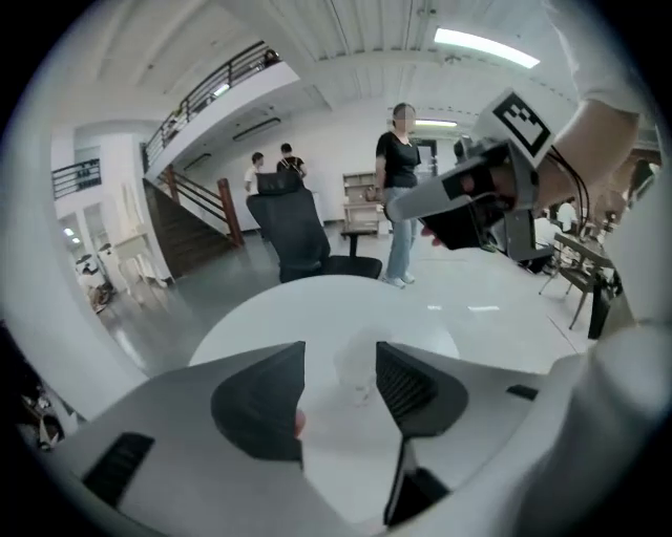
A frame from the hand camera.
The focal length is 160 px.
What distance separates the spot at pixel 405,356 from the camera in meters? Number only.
0.07
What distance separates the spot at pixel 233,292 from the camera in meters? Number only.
1.54
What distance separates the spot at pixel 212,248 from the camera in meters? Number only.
2.62
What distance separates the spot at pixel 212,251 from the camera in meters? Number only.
2.59
